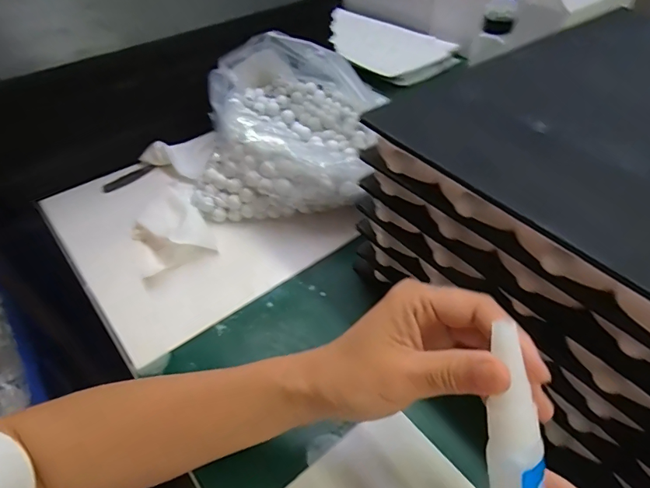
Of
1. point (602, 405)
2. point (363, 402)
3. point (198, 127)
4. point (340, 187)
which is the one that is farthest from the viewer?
point (198, 127)

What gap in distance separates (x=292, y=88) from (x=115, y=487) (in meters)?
0.486

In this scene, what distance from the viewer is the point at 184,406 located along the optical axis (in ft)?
0.897

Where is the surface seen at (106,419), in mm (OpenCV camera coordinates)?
(-135, 108, 274)

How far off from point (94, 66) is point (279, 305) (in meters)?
0.319

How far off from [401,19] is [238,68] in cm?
63.2

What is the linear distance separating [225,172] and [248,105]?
0.428ft

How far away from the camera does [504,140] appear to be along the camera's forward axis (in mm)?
291

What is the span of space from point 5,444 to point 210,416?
4.42 inches

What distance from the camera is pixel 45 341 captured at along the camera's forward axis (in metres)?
0.901

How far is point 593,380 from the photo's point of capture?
0.249 m

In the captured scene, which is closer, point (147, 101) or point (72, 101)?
point (72, 101)

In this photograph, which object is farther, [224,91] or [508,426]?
[224,91]

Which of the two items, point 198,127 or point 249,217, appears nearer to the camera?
point 249,217

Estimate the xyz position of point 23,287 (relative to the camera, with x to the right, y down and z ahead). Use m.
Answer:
(-0.556, 0.080, 0.818)

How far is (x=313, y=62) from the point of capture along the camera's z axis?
559 millimetres

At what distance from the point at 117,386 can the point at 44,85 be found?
33.7 centimetres

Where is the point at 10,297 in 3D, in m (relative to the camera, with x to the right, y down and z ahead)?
(-0.585, 0.099, 0.825)

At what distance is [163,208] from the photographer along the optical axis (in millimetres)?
454

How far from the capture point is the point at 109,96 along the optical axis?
0.506m

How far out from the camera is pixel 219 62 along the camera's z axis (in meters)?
0.546

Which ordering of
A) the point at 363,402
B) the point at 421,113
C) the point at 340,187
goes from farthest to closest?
the point at 340,187
the point at 421,113
the point at 363,402

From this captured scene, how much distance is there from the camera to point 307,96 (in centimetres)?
57.2
